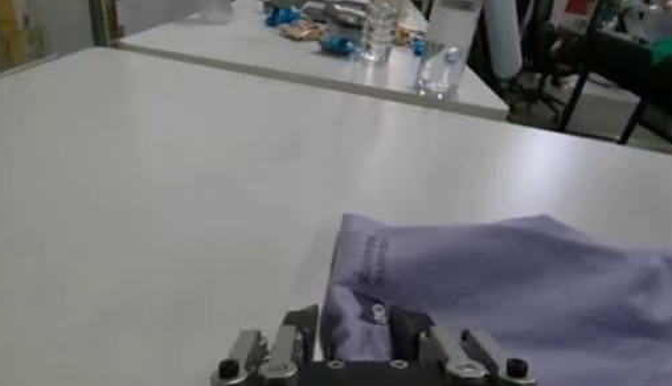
What distance separates the shirt at (544, 298) from the camera in cm? Answer in a sentence.

The shirt at (544, 298) lies at roughly 25.9 centimeters from the camera.

Can you measure the shirt at (544, 298) to the surface at (144, 209) in cm? Answer in a sentence.

The straight-line distance between the shirt at (544, 298) and the surface at (144, 209) is 26.3 centimeters.

The surface at (659, 54) and the surface at (293, 269): distance in cm? Answer in a sentence.

Measured in 3D, the distance from the surface at (659, 54) to the surface at (293, 269) is 265.3 centimeters.

Check which of the surface at (144, 209) and the surface at (106, 20) is farther from the camera. Answer in a sentence.

Between the surface at (144, 209) and the surface at (106, 20), the one lying at greater depth is the surface at (106, 20).

